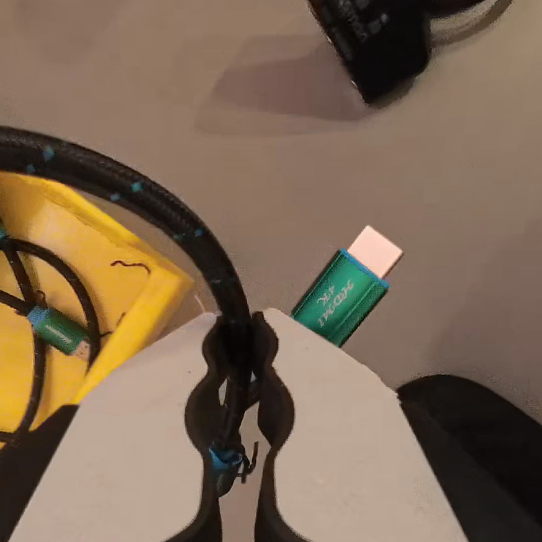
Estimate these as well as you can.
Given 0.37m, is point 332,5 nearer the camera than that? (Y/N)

Y

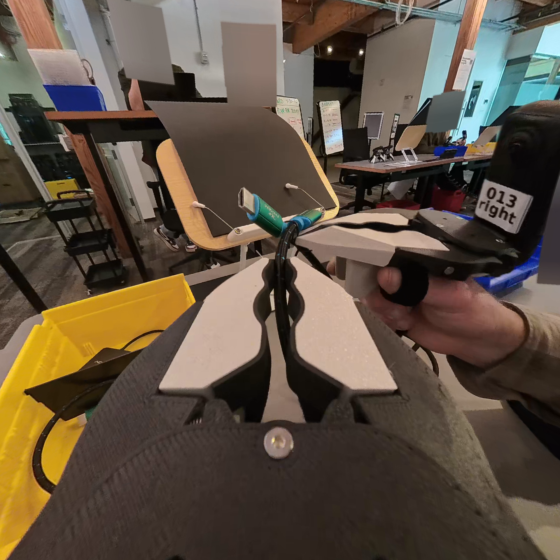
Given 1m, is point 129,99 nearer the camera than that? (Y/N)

N

